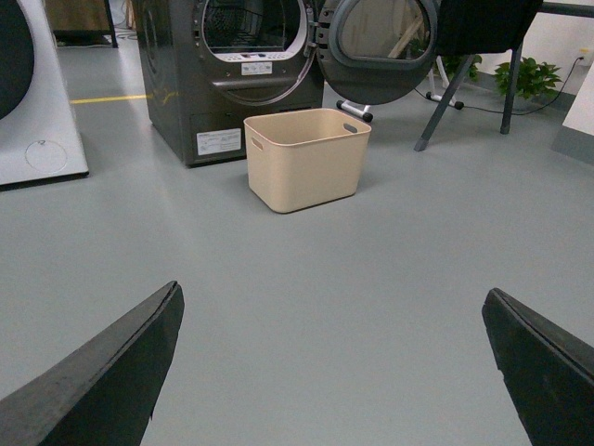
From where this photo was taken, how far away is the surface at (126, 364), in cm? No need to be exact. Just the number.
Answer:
7
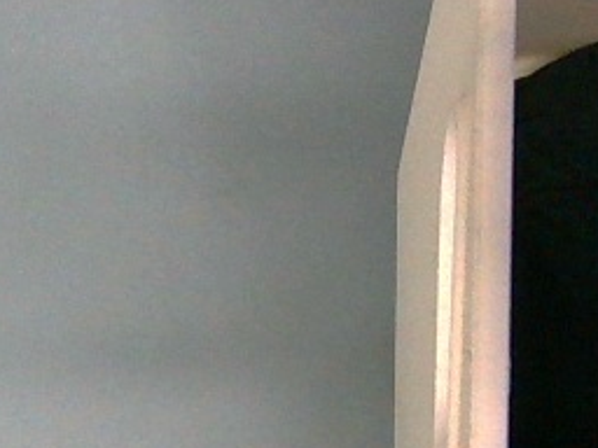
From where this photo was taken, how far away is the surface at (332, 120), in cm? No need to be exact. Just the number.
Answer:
36
